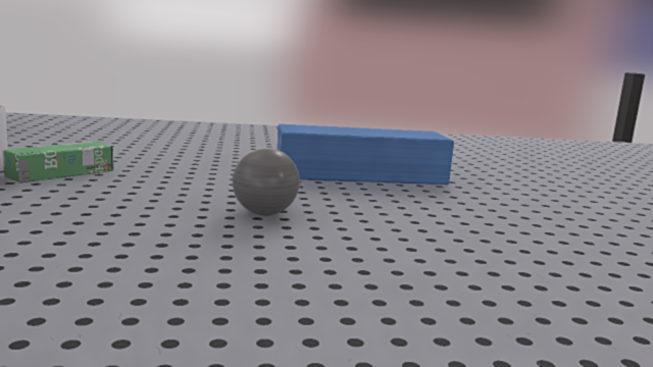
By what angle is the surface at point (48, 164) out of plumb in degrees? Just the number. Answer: 0
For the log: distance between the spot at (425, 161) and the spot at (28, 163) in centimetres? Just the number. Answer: 30
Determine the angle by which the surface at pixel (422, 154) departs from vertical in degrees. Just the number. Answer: 0
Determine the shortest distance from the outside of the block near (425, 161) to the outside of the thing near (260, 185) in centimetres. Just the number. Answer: 8
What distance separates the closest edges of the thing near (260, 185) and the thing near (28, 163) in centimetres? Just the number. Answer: 14
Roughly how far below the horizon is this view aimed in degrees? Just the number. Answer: 14
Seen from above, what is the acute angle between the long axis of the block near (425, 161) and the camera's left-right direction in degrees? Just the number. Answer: 8
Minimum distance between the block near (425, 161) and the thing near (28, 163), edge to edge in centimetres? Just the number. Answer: 13
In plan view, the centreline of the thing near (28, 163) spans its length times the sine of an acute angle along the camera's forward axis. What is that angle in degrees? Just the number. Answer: 50
